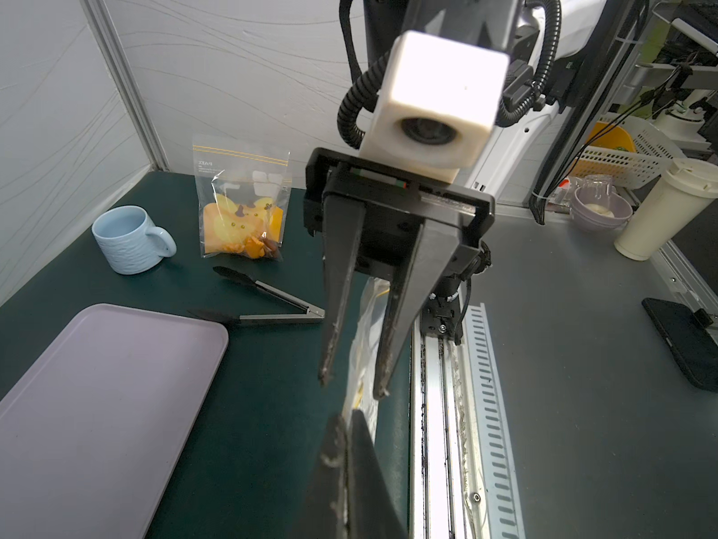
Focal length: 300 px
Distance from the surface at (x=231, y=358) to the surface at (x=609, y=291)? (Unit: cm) 70.5
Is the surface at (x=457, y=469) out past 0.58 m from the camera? no
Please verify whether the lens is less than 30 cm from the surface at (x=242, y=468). no
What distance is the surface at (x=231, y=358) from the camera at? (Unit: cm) 47.2
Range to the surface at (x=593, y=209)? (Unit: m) 0.706
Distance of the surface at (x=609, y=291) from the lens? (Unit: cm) 61.1
